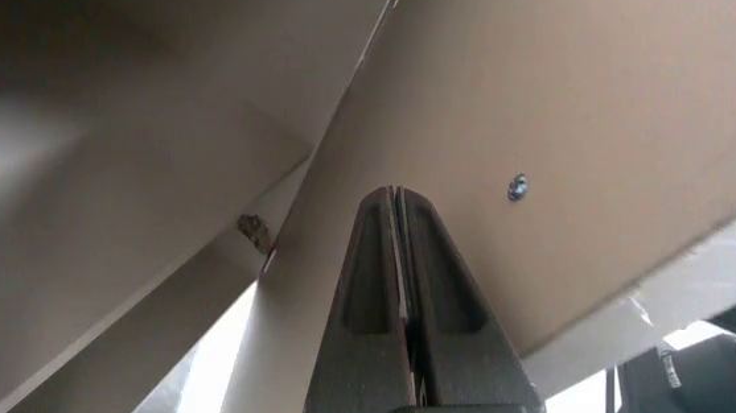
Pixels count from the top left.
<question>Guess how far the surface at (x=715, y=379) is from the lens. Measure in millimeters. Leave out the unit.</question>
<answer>366</answer>
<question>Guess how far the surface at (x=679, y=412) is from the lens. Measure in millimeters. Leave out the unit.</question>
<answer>377</answer>
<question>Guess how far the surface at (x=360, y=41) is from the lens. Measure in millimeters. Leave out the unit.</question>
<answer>441</answer>
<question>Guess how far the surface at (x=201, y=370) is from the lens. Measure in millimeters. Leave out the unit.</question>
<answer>690</answer>
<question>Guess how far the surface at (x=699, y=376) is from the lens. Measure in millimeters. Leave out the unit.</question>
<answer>375</answer>
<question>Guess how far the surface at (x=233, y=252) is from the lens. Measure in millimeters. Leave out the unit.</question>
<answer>644</answer>
